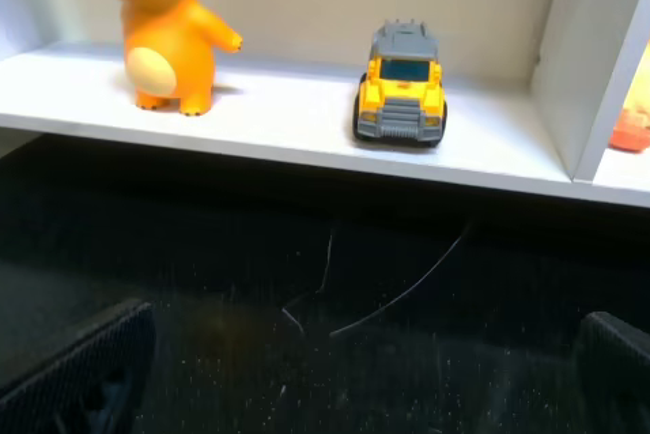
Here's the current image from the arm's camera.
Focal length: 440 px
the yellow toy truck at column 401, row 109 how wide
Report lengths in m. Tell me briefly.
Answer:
Probably around 0.053 metres.
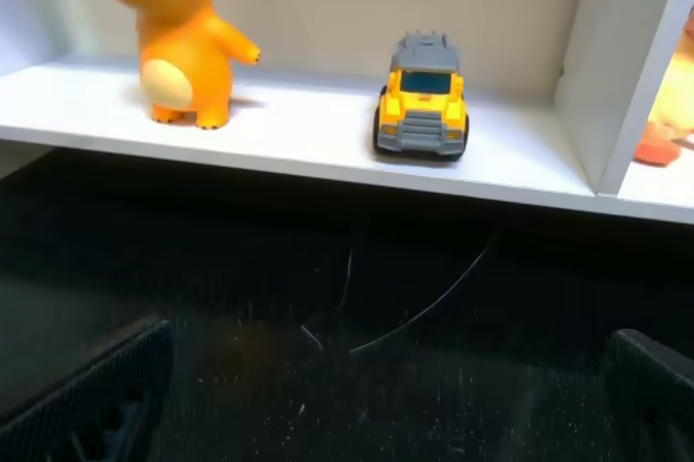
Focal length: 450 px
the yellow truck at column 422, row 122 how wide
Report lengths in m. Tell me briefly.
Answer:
Probably around 0.053 metres.
